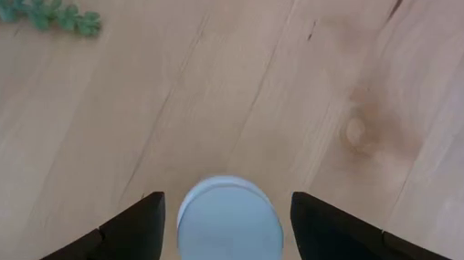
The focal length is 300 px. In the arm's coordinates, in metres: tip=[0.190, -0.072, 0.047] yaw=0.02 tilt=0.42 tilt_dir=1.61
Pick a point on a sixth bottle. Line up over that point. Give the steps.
Sixth bottle: at (227, 232)
Spot straight below the gripper: (219, 203)
Offset right in the picture: about 0.002 m
Offset up in the picture: about -0.008 m
Picture right, in the arm's axes = (cos(yaw), sin(yaw)) = (cos(0.02), sin(0.02)) = (1.000, 0.020)
Picture up, in the arm's axes = (-sin(yaw), cos(yaw)) = (-0.020, 1.000)
Move = offset right * picture right + offset up * picture up = 0.002 * (1.000, 0.020) + (-0.008) * (-0.020, 1.000) = (0.002, -0.008) m
Goal = tip + move = (0.190, -0.072) + (0.002, -0.008) = (0.192, -0.080) m
Distance to move = sqrt(0.002^2 + (-0.008)^2) = 0.008 m
Lined up before the move (within 0.02 m)? 0.008 < 0.02, so yes
